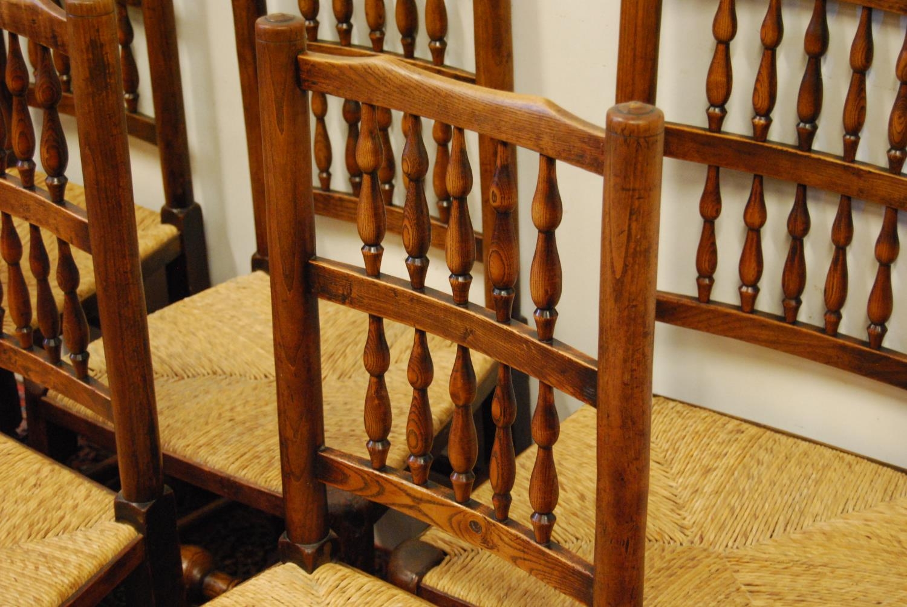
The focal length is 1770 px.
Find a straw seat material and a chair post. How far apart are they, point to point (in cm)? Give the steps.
Straw seat material: at (243, 381), depth: about 186.7 cm
Chair post: at (292, 290), depth: about 142.7 cm
Gap across the image: about 13.0 cm
Depth gap = 186.7 - 142.7 = 44.0 cm
Distance = sqrt(gap across the image^2 + depth gap^2) = sqrt(13.0^2 + 44.0^2) = 45.9 cm
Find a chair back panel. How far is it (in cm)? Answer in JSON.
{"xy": [457, 309], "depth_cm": 136.0}
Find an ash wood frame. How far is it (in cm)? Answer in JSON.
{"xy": [370, 291], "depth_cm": 140.3}
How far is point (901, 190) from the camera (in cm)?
157.7
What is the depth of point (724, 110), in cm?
166.7
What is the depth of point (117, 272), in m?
1.489
